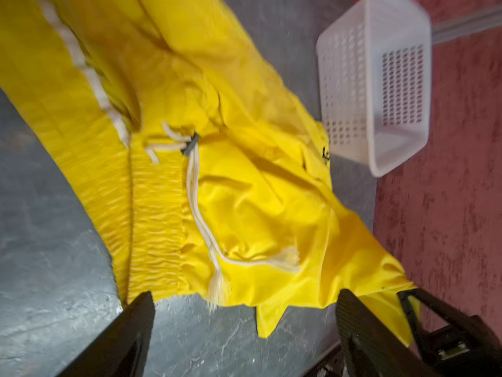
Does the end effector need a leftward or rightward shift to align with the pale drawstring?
right
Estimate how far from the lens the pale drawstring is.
25.2 centimeters
